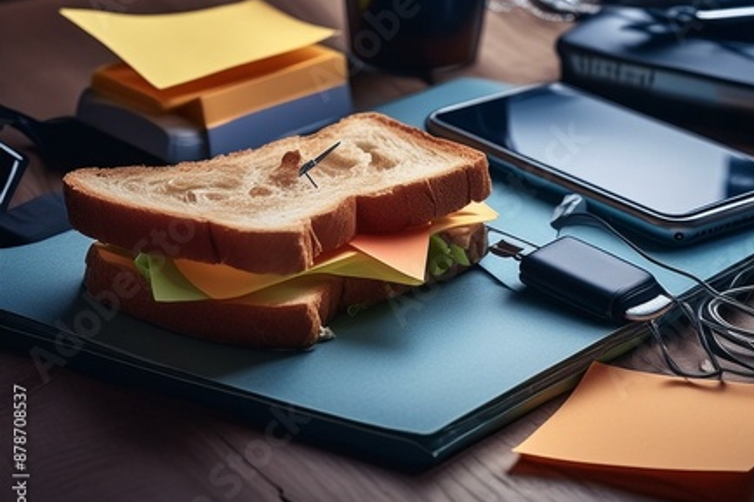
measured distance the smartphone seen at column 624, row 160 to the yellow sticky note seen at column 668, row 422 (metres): 0.137
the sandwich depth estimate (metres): 0.544
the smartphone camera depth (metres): 0.651
